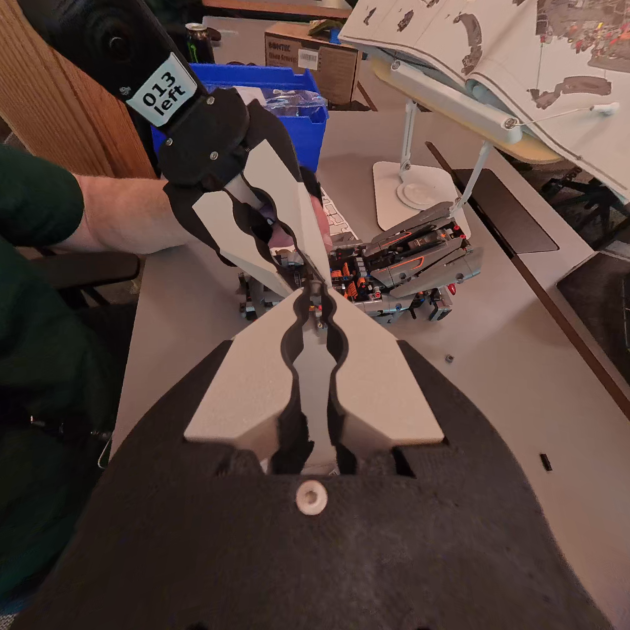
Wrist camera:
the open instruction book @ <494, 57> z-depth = 307 mm
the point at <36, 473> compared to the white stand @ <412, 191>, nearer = The point at <36, 473>
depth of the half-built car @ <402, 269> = 316 mm
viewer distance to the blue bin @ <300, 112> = 467 mm
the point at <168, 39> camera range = 142 mm
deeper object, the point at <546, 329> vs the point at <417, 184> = The point at <417, 184>
